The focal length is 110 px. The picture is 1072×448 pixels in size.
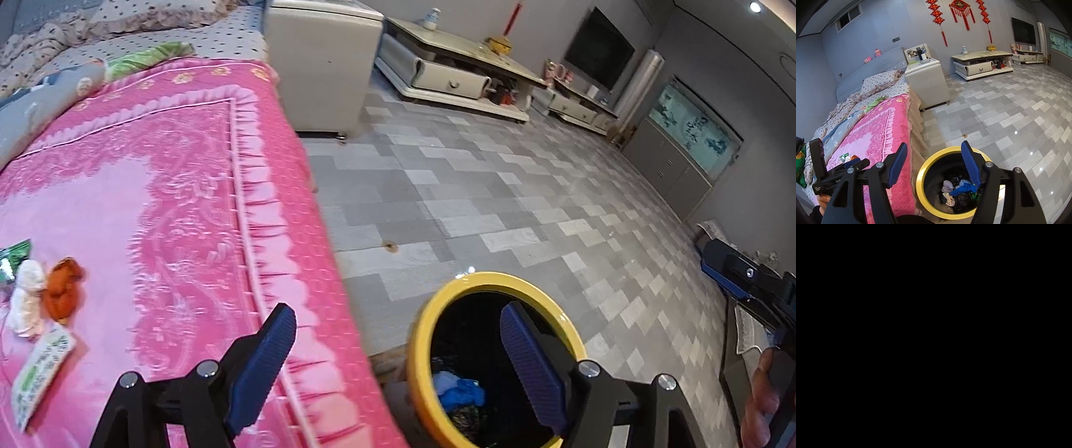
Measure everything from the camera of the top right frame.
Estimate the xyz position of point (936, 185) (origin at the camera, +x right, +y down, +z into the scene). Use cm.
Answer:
(1.2, 32.9, 43.3)

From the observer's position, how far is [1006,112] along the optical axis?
1014 mm

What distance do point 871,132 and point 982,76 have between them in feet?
6.42

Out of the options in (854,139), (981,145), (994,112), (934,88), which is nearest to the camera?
(854,139)

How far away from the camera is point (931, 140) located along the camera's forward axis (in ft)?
3.48

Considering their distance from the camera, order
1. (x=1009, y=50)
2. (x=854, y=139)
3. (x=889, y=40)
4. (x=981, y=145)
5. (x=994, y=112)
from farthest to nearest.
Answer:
(x=1009, y=50) > (x=889, y=40) > (x=994, y=112) > (x=981, y=145) > (x=854, y=139)

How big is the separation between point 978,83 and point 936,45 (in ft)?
4.04

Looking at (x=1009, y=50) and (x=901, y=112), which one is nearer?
(x=901, y=112)

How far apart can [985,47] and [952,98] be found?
1.85m

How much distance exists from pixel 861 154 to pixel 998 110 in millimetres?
1341

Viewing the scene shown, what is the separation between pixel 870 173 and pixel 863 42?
2.73 metres

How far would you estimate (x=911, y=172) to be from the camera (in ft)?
1.30

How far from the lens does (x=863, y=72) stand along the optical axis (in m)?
1.74

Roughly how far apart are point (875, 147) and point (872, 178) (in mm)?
461

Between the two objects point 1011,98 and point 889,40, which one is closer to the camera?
point 1011,98

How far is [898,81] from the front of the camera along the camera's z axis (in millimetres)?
1501

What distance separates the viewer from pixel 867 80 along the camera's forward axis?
1608mm

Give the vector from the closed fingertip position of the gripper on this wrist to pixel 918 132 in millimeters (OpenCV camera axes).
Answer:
(-127, 85, 720)

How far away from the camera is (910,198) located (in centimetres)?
28.4

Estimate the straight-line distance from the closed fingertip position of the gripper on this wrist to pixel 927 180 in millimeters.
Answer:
306

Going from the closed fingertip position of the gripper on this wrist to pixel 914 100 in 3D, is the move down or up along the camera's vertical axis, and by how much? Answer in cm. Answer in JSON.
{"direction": "up", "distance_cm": 22.5}

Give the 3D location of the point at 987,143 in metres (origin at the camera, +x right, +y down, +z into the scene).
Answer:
(0.472, 0.230, 0.834)

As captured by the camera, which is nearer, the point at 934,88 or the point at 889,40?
the point at 934,88

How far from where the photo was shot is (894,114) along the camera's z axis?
2.045ft

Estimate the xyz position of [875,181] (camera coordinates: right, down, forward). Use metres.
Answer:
(-0.043, 0.048, 0.060)

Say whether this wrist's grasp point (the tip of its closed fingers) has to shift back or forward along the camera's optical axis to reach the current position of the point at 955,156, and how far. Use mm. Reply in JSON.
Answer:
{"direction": "forward", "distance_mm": 269}

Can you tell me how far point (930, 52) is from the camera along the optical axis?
199.8 cm
